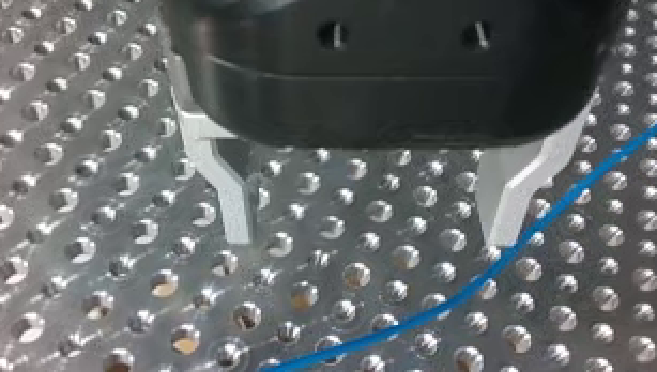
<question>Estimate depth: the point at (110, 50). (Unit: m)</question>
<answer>0.255 metres</answer>
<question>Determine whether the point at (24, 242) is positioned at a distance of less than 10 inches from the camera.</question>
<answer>Yes</answer>
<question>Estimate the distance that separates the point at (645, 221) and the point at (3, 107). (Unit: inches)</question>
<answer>9.6 inches</answer>
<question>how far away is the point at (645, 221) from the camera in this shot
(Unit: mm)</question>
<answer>257 millimetres</answer>
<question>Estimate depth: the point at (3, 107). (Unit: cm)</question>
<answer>23.1 centimetres</answer>
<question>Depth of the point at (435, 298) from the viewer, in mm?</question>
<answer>217 millimetres</answer>
